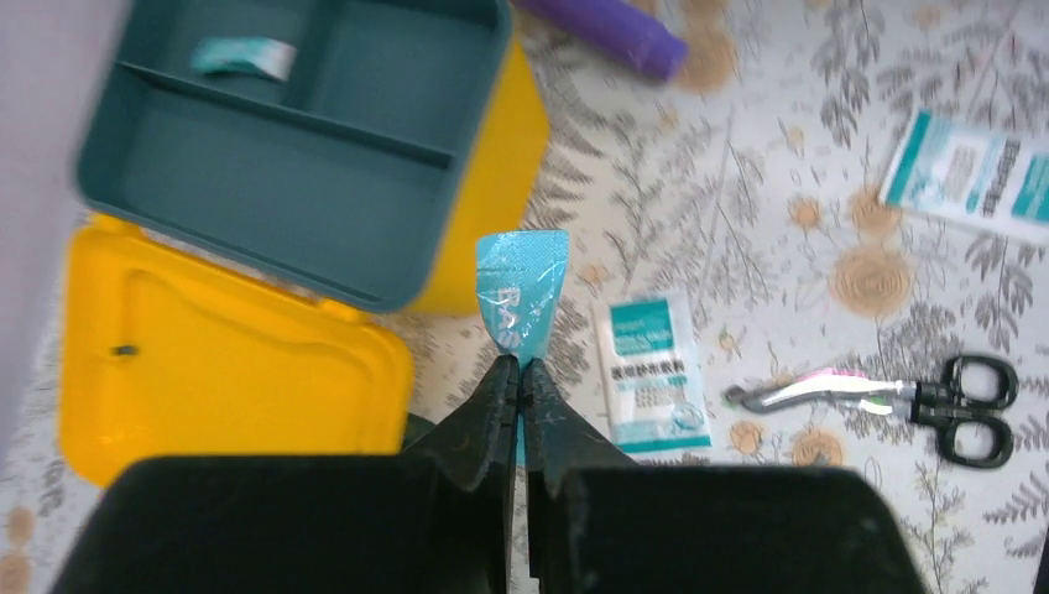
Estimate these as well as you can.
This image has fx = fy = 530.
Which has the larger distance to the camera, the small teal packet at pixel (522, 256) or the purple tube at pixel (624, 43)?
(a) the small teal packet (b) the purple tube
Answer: (b) the purple tube
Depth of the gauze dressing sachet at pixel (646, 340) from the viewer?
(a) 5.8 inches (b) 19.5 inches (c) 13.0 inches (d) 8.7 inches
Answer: (c) 13.0 inches
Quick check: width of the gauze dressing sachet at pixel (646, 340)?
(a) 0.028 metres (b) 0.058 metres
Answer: (b) 0.058 metres
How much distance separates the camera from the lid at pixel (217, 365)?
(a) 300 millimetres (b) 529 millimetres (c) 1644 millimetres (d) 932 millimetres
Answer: (a) 300 millimetres
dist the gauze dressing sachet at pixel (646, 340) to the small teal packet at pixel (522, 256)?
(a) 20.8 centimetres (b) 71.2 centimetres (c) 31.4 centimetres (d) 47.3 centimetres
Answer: (a) 20.8 centimetres
